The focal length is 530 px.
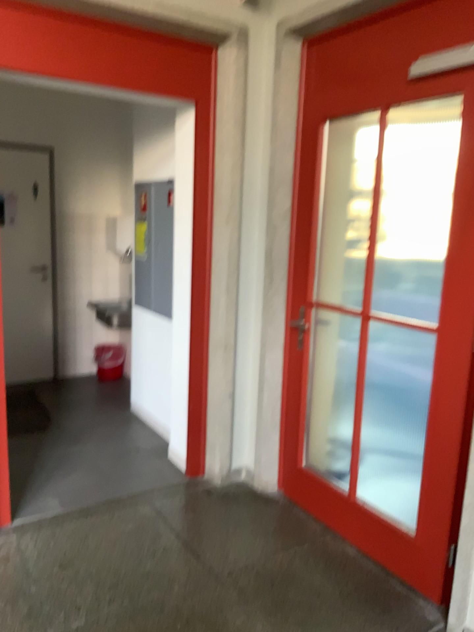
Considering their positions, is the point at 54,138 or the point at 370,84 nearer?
the point at 370,84

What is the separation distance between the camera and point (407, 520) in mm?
2266

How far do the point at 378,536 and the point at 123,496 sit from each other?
1.32 meters

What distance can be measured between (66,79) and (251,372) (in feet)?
5.78

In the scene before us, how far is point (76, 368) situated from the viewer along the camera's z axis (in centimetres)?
496

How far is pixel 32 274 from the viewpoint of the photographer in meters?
4.61

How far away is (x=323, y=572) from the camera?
228 centimetres

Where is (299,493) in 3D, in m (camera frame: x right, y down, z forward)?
(0.32, 0.95, 2.82)

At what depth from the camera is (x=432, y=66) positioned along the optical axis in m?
1.97

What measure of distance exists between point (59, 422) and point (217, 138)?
2.31m

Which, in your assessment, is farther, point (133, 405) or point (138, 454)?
point (133, 405)

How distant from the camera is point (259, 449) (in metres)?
3.06

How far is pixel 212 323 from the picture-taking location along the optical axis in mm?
2922

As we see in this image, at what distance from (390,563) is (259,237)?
1718 millimetres

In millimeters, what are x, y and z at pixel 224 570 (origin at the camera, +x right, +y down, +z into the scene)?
(-57, 1099, 2281)

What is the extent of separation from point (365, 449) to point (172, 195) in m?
1.87

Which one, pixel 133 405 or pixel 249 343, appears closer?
pixel 249 343

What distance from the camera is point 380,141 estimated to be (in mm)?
2229

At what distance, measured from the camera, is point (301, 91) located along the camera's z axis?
2.64 meters

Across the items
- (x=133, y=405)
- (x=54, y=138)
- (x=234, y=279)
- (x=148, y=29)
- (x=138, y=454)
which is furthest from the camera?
(x=54, y=138)

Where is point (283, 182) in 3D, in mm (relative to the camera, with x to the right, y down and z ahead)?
(241, -689, 2787)

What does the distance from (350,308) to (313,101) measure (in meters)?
1.04

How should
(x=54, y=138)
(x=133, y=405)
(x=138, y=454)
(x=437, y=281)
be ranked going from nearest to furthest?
(x=437, y=281), (x=138, y=454), (x=133, y=405), (x=54, y=138)
